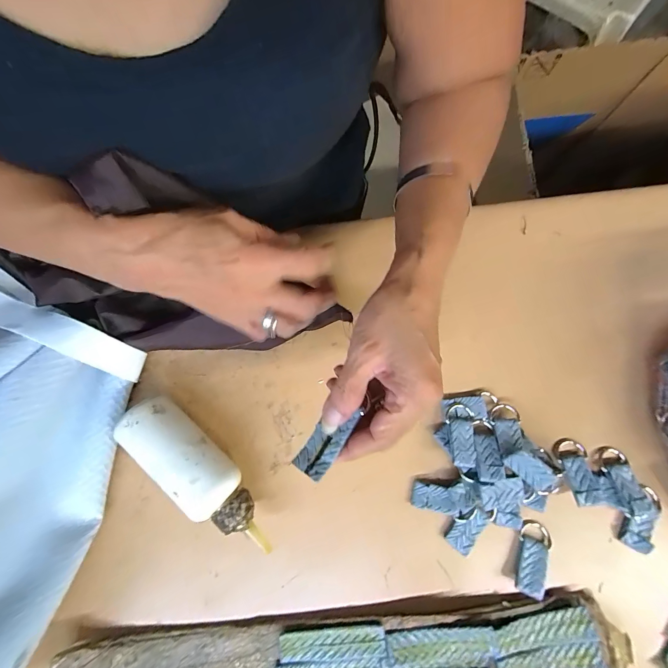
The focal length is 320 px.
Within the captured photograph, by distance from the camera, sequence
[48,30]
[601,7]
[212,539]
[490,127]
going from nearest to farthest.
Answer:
[48,30] → [490,127] → [212,539] → [601,7]

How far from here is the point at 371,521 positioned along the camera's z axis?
0.260 m

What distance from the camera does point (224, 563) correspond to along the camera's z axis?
0.253 m

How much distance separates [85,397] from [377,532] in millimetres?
258

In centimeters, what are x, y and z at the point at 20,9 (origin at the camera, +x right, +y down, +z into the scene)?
(-13.4, -13.9, 13.5)

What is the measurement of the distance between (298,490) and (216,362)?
13.3 cm

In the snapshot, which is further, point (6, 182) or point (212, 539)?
point (212, 539)

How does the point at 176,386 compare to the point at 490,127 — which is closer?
the point at 490,127

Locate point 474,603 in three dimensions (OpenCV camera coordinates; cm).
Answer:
(10.8, 20.6, 24.1)

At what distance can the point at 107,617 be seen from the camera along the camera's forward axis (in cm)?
23.8

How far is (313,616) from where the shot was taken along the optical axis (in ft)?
0.788

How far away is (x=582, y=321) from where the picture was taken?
0.296 m

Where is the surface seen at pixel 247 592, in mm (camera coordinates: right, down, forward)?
(-67, 201, 245)

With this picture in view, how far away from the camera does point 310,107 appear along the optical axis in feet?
0.611

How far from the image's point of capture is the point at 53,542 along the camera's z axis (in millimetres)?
224

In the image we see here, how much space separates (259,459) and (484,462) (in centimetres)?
18.5

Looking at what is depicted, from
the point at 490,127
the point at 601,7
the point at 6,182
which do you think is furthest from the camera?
the point at 601,7

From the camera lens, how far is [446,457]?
26.7cm

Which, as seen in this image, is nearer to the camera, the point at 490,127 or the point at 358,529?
the point at 490,127

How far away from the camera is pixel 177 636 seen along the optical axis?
237 mm

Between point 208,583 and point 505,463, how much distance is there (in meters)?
0.253

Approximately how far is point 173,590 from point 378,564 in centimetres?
16.2
